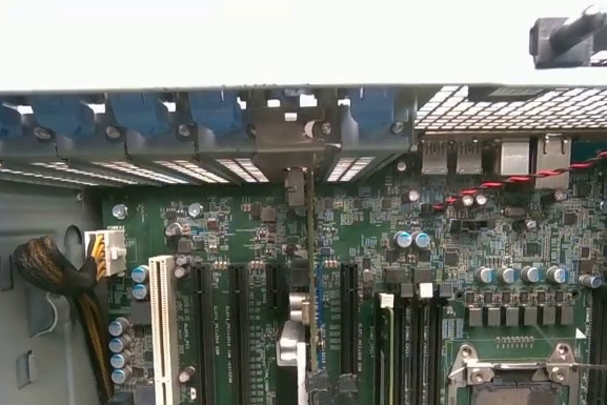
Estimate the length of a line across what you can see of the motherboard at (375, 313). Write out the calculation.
True size ≈ 27.5 cm
Endpoints: (110, 317), (593, 310)
Size in pixels = sqrt((593 - 110)^2 + (317 - 310)^2) = 483 px
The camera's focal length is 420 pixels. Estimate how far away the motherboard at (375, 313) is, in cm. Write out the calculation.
Depth = focal length * true size / size in pixels = 420 * 27.5 / 483 = 23.9 cm
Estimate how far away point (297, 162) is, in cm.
13.9
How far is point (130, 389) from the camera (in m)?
0.236
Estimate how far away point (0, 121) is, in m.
0.108
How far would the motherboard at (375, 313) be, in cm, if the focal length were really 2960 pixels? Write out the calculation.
Depth = focal length * true size / size in pixels = 2960 * 27.5 / 483 = 168.5 cm
